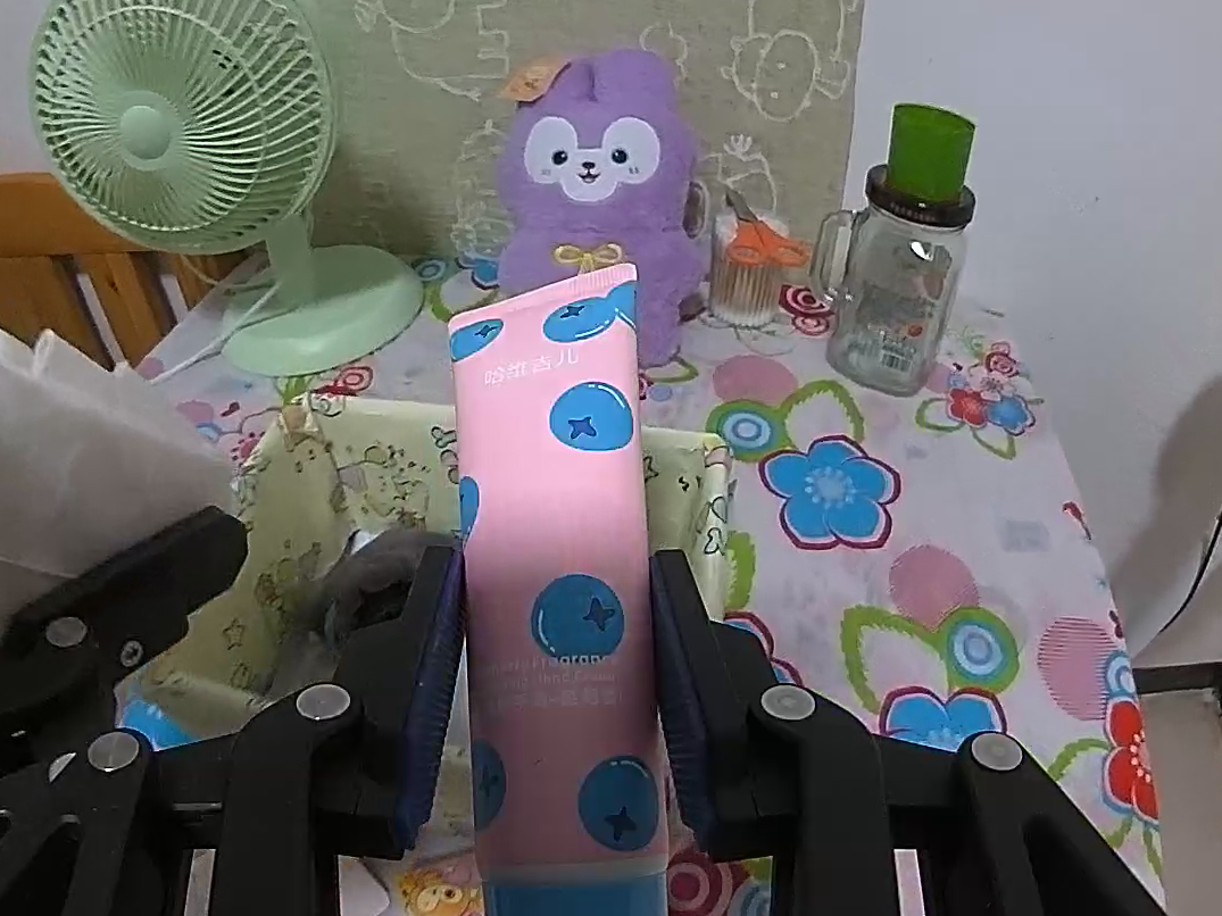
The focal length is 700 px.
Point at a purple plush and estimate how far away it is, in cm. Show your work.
Position in the image: (593, 171)
Opposite edges: (506, 209), (685, 206)
Span in the image = sqrt((685 - 506)^2 + (209 - 206)^2) = 179 px
Physical span ≈ 12.2 cm
Distance from the camera = focal length * physical span / span in the image = 700 * 12.2 / 179 = 47.7 cm
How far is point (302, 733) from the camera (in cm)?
7.1
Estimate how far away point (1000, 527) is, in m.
0.346
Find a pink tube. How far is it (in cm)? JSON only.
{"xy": [568, 797], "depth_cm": 8.9}
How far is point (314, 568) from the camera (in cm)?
32.5
